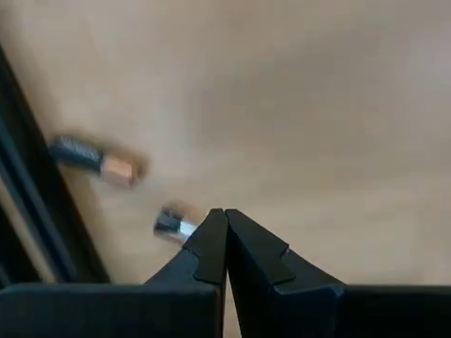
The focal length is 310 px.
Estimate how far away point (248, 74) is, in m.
0.137
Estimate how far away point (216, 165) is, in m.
0.155
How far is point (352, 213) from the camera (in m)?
0.147
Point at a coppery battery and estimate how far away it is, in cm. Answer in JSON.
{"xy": [72, 151], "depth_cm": 16.6}
